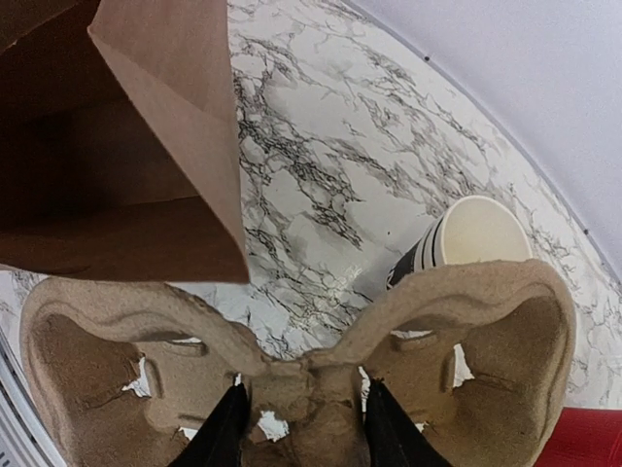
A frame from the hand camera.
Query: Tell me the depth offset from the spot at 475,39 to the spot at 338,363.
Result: about -34.0 cm
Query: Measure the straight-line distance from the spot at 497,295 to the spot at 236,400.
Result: about 7.7 cm
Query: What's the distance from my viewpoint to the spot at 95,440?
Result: about 9.5 cm
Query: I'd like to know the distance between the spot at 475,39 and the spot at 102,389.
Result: about 58.3 cm
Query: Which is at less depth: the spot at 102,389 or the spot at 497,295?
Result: the spot at 497,295
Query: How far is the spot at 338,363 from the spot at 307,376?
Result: about 0.8 cm
